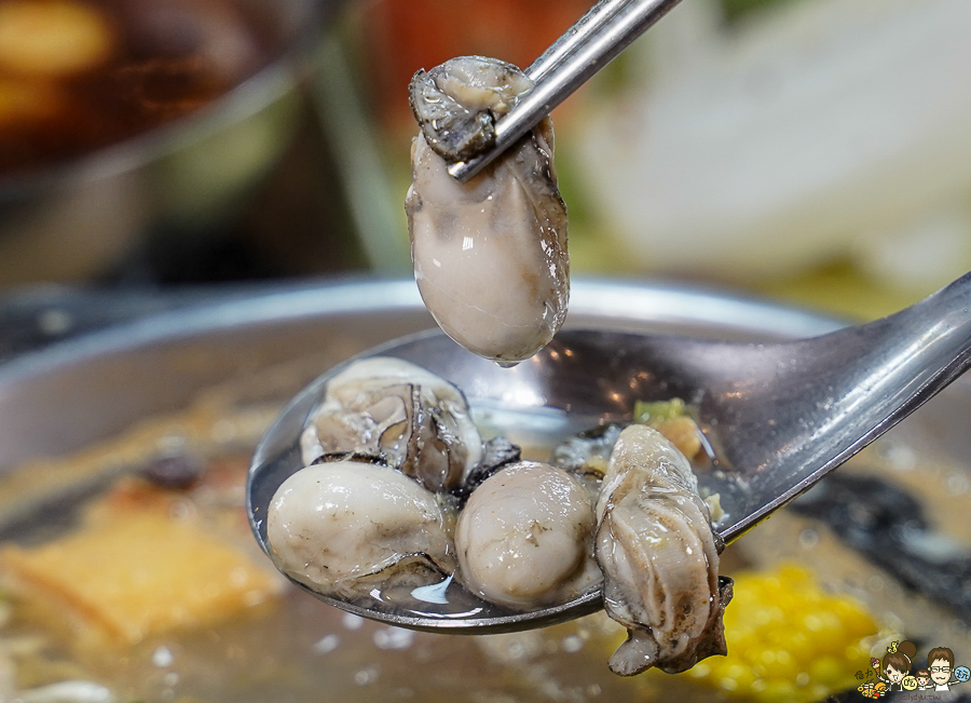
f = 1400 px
### Can you measure the surface at column 472, row 170 to the surface at column 525, row 516, in inches?
2

### Estimate the distance between the camera and the oyster held by chopsticks at column 484, row 214. In inches, please.
9

### What is the distance between the camera and the surface at column 472, row 170, in inches?
9

### Can you measure the surface at column 401, row 549 to the oyster held by chopsticks at column 484, row 214, in inches?
2

### What's the depth to the surface at column 525, row 516, in inches?
9

### Along the viewing direction, how far away is the surface at column 401, row 549, in inches?
9

### Is distance camera to the surface at column 515, row 150 smaller than 5 in? True or false?
False.

